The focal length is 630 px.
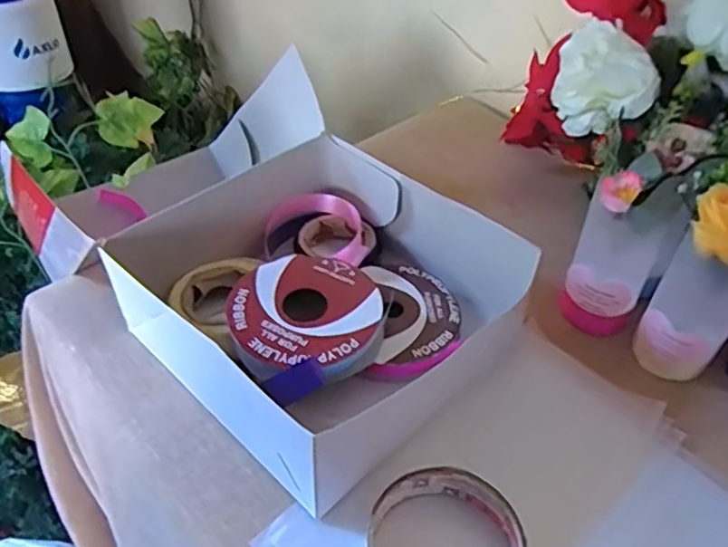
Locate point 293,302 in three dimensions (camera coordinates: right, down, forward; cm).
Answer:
(-4.6, 1.9, 41.1)

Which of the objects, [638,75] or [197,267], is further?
[197,267]

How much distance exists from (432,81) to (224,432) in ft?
1.778

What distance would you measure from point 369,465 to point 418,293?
0.458 feet

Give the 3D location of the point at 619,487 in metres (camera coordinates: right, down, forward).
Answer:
(0.148, 0.124, 0.362)

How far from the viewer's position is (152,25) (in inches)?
50.29

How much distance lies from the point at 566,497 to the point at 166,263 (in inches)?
11.93

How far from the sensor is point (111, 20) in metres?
1.609

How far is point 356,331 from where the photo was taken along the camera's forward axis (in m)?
0.392

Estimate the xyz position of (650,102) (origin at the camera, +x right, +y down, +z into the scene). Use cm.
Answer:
(18.8, -11.2, 41.2)

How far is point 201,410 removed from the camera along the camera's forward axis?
0.395 m

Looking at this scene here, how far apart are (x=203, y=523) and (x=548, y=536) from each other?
0.617ft

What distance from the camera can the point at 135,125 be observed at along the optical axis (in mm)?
660

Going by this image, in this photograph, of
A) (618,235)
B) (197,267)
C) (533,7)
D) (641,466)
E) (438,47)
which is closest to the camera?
(641,466)

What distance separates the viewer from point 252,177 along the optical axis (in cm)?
46.5

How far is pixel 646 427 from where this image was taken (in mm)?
388

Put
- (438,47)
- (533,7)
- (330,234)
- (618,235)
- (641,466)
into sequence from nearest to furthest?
(641,466) < (618,235) < (330,234) < (533,7) < (438,47)

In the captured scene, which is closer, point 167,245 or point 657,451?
point 657,451

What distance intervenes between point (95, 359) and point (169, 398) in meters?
0.067

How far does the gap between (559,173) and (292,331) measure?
32.2cm

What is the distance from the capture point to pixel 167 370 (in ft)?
1.356

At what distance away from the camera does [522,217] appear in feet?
1.770

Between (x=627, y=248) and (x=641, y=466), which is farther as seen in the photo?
(x=627, y=248)
